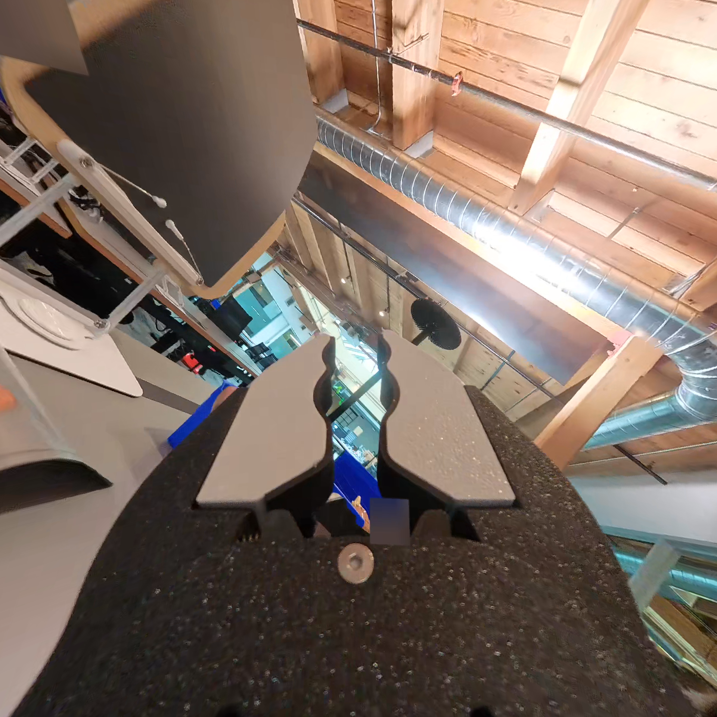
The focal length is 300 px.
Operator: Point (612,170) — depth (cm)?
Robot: roughly 199.3 cm
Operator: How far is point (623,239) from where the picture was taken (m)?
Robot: roughly 2.211 m
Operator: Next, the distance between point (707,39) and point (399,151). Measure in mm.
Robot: roughly 1652 mm
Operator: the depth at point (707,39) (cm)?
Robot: roughly 139.8 cm
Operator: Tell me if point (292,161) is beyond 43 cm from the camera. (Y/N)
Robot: Y
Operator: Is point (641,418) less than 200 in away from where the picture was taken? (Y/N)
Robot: Y
